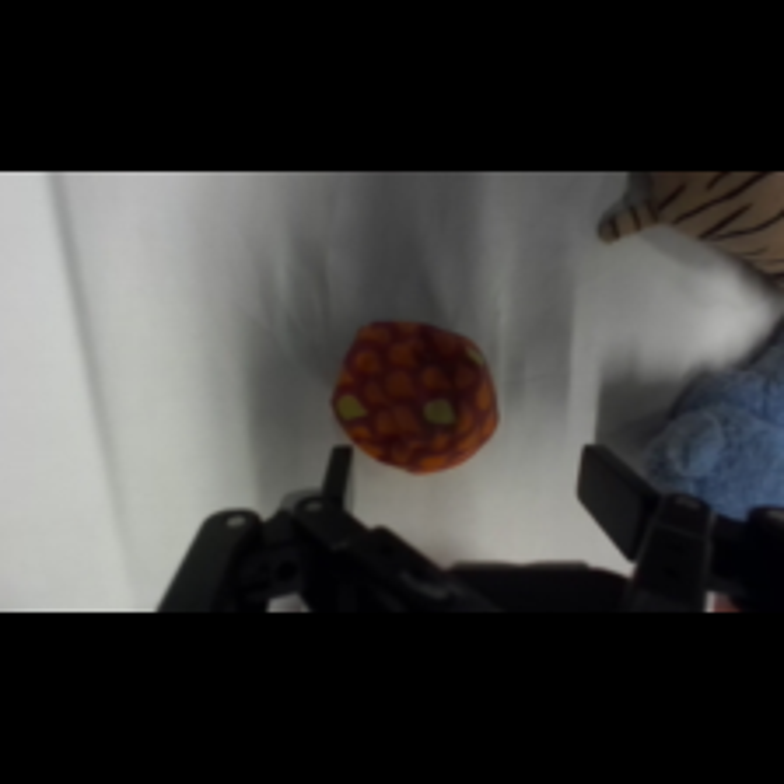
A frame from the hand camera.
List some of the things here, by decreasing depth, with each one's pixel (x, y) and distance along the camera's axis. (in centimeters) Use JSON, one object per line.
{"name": "tiger plush toy", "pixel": [740, 215], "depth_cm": 16.6}
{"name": "blue plush toy", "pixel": [722, 446], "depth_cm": 16.6}
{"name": "orange patterned ball", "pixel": [414, 397], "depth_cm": 16.1}

